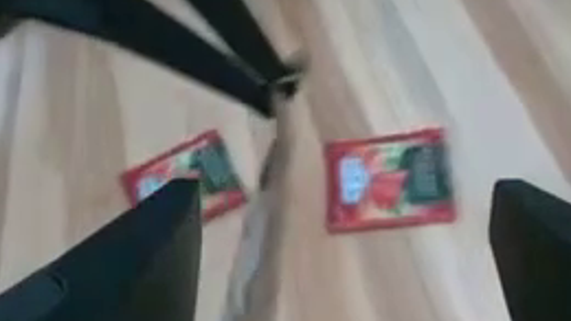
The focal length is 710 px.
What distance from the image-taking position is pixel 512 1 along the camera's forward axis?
0.514 m

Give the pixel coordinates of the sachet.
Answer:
[249, 297]

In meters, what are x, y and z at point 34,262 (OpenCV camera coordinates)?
(-0.160, 0.064, 0.462)

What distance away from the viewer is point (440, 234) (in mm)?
413

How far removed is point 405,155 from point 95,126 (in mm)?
231

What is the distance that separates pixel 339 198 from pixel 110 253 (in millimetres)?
364

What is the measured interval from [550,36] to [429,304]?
0.216 metres

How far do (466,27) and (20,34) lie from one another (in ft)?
1.257

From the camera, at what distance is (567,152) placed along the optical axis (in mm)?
427

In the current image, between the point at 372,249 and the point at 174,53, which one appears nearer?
the point at 174,53

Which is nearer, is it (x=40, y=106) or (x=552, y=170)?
(x=552, y=170)

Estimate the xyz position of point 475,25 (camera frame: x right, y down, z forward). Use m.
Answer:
(0.137, -0.098, 0.508)

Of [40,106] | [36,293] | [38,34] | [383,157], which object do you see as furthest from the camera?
[38,34]

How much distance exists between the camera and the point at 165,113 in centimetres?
51.9

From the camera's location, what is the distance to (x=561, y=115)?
1.456 feet

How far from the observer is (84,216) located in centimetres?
47.7

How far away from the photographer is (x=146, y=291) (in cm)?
7.8

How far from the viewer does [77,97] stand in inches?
21.71
